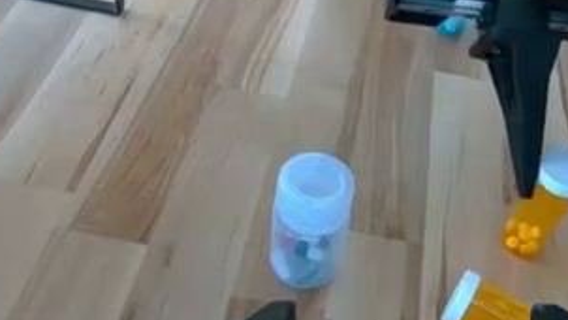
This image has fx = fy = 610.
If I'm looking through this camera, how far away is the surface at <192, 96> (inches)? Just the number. 14.5
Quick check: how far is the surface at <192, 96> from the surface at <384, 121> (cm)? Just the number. 11.2
